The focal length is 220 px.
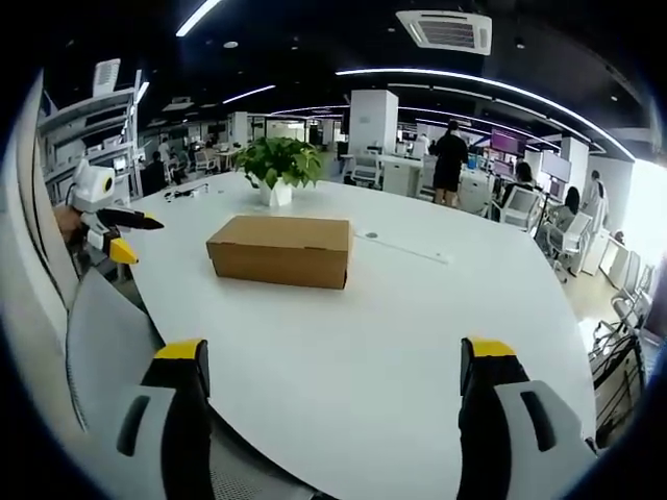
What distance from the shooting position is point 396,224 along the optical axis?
772 millimetres

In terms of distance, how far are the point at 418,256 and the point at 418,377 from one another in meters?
0.367

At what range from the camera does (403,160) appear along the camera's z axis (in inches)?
125.14

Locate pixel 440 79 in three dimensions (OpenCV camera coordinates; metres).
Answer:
(2.298, -3.607, 3.304)

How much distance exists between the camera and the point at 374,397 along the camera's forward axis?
0.234m

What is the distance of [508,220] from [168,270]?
9.413ft

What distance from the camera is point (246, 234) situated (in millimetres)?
439

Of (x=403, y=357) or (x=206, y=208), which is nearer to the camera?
(x=403, y=357)

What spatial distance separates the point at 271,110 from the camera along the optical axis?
18.213 feet

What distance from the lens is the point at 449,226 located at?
78.5 centimetres

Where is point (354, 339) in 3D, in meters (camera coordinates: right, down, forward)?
(0.033, 0.148, 0.327)

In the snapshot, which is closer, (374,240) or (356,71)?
(374,240)

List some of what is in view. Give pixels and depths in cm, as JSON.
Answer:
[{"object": "potted plant", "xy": [277, 169], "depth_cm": 78.5}, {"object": "white desk", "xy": [417, 323], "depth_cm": 35.5}, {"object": "closed shoe box", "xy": [280, 250], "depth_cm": 40.4}]

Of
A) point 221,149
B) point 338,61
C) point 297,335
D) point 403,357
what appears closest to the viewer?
point 403,357

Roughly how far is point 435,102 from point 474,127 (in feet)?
4.484

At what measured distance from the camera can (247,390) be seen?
0.232 m

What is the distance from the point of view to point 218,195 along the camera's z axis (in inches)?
42.74

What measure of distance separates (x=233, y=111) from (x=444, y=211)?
7.044 metres
